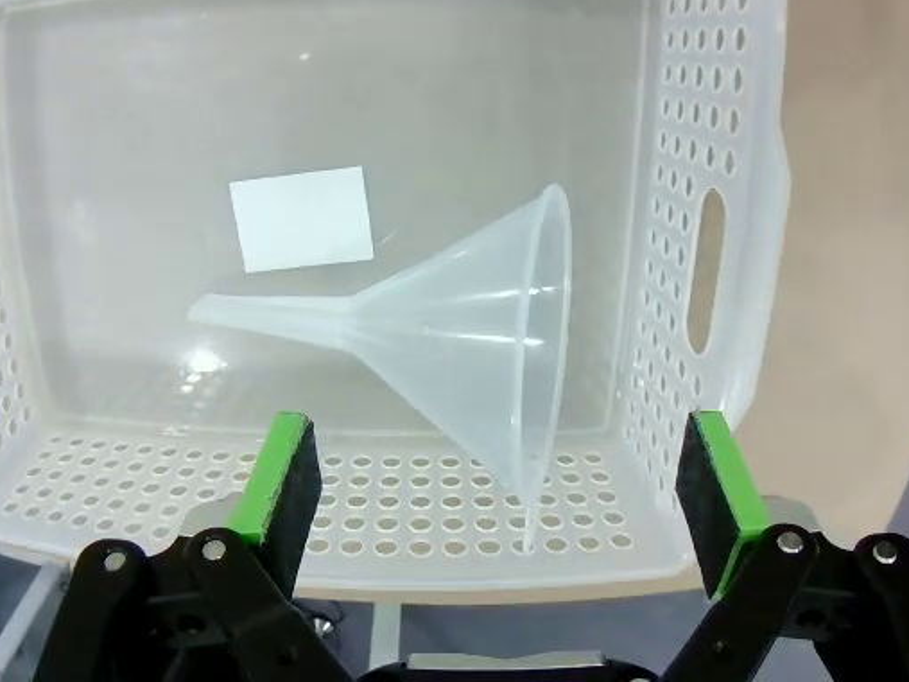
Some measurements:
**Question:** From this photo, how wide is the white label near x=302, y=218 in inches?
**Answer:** 1.4

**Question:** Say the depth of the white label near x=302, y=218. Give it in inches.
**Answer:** 9.4

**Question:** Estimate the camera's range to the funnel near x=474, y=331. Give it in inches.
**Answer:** 9.5

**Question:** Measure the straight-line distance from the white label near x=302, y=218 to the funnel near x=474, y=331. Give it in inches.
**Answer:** 3.0

